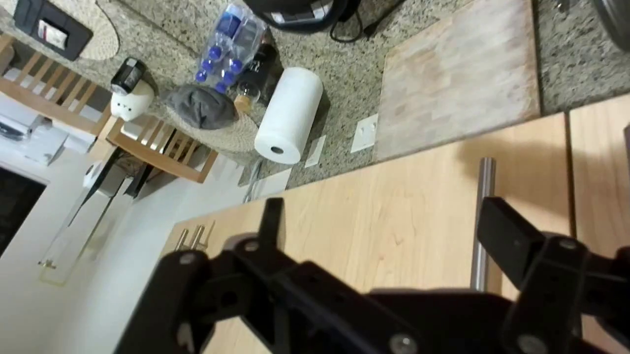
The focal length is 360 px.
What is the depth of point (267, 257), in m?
0.109
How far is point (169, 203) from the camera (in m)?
2.687
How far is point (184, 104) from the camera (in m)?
1.242
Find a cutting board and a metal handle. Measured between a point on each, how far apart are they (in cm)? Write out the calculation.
Cutting board: pixel (460, 89), depth ~ 76.4 cm
Metal handle: pixel (488, 163), depth ~ 28.1 cm
Gap across the image ~ 24.5 cm
Depth gap = 76.4 - 28.1 = 48.3 cm
Straight-line distance = sqrt(gap across the image**2 + depth gap**2) = sqrt(24.5**2 + 48.3**2) = 54.2 cm
